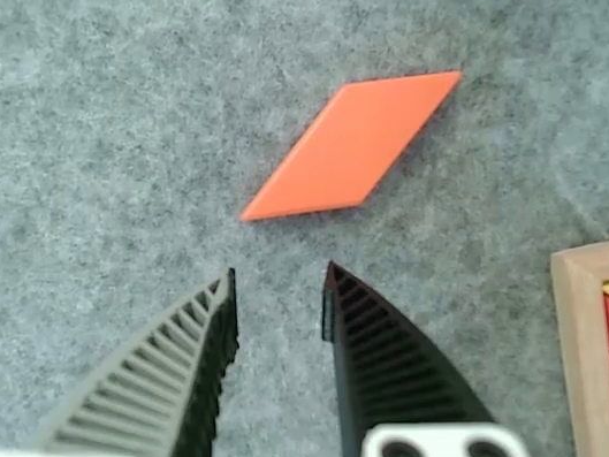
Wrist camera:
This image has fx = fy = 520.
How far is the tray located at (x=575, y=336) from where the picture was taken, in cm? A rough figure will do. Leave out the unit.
16

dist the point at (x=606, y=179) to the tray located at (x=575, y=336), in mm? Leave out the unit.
50

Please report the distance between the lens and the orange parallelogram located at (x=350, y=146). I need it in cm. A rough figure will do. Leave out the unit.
15

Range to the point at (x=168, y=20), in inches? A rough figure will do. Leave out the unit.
6

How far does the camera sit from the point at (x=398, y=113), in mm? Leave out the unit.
150

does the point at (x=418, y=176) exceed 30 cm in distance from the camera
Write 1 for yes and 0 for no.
0

